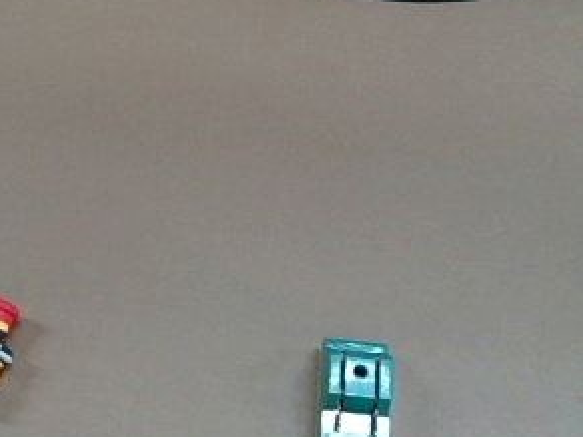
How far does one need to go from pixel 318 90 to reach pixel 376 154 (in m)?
0.077

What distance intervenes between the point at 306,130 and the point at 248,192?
7.5cm

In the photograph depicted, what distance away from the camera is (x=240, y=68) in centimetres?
67.3

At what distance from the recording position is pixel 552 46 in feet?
2.307

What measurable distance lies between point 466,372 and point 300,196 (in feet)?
0.579

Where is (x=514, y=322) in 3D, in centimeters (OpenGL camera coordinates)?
(15.4, -7.3, -57.9)

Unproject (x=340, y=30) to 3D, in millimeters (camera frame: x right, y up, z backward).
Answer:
(41, 166, -700)

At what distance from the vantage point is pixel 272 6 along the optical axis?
0.709 metres

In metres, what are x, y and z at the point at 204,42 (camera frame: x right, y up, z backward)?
(-0.078, 0.156, -0.684)

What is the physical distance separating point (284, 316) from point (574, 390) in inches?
7.83

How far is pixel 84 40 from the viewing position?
678 millimetres

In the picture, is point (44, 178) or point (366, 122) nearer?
point (44, 178)

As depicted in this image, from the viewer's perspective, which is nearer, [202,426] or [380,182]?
[202,426]

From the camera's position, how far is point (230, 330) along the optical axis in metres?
0.559

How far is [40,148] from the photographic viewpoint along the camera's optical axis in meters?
0.622

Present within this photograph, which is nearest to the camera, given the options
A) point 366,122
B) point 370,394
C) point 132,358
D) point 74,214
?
point 370,394

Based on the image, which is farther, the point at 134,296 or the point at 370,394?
the point at 134,296

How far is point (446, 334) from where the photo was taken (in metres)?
0.570

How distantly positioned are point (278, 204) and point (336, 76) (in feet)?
0.445

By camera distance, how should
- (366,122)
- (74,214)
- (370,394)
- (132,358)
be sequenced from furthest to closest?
(366,122)
(74,214)
(132,358)
(370,394)

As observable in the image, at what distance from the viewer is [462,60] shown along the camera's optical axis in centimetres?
69.1

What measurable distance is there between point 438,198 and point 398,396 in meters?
0.162

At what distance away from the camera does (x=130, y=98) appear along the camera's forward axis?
65.1 cm
